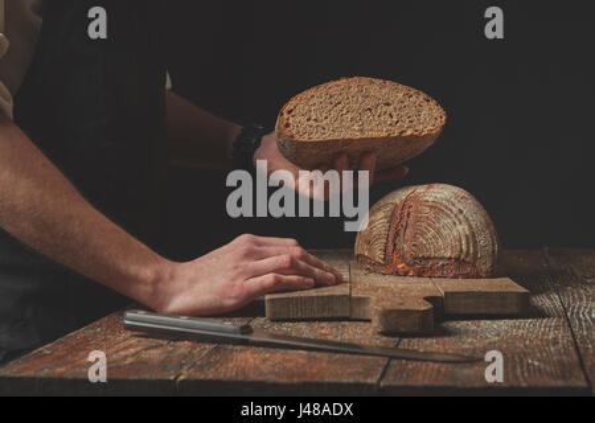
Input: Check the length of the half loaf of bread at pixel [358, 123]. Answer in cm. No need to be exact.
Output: 18cm
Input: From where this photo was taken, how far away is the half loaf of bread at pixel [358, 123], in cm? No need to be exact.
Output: 107cm
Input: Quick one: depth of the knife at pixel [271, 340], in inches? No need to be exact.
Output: 32in
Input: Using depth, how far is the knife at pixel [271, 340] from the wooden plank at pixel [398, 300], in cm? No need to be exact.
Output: 13cm
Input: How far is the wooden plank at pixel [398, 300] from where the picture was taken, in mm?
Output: 870mm
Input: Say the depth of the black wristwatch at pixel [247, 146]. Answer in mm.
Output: 1232mm
